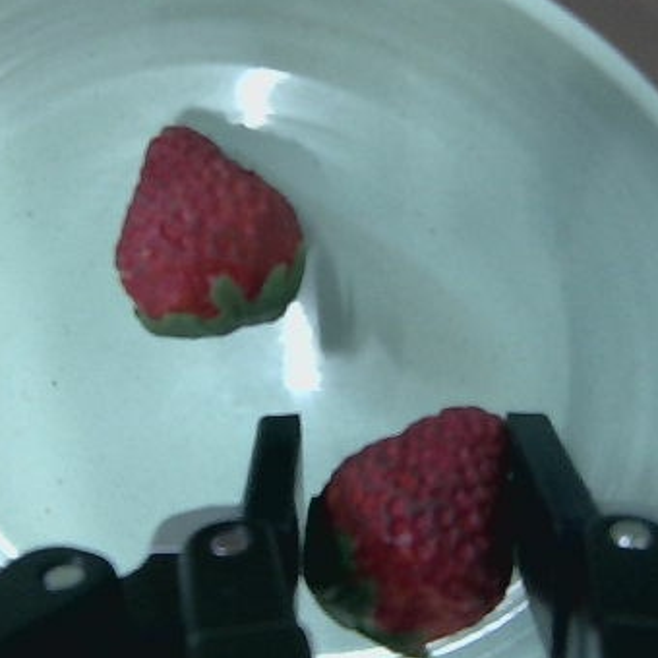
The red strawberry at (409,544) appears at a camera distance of fourteen centimetres.
